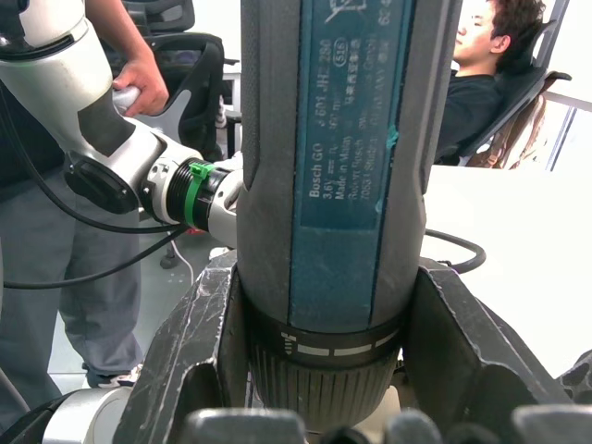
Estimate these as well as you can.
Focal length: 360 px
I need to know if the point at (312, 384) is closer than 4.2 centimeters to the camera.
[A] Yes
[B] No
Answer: B
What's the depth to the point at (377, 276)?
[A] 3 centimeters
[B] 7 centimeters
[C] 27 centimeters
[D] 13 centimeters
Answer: B
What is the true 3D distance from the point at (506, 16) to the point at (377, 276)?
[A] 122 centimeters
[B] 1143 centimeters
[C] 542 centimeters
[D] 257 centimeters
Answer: A
